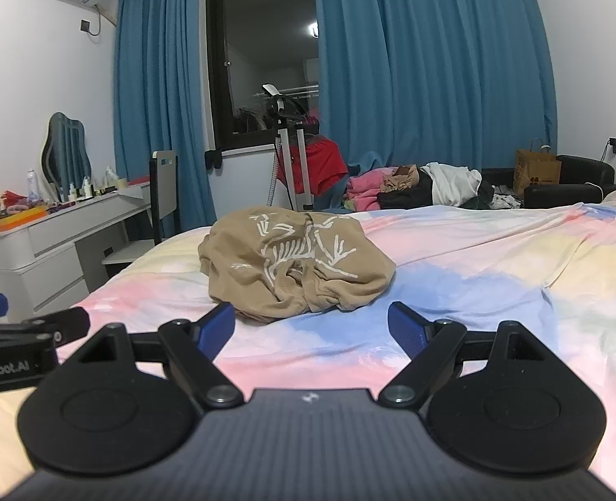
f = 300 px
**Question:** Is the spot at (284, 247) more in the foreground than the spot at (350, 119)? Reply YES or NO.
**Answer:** YES

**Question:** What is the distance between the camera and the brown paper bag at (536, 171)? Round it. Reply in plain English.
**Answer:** That's 1.3 meters.

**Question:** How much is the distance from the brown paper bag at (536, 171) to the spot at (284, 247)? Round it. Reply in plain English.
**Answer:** Approximately 1.7 meters.

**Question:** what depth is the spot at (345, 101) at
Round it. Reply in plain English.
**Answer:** 1.6 meters or so.

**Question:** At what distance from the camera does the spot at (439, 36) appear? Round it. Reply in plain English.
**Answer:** 1.4 meters, roughly.

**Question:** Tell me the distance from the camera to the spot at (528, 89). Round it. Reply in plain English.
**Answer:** Somewhere near 1.4 meters.

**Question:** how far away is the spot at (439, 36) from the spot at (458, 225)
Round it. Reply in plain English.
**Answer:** Roughly 1.5 meters in a straight line.

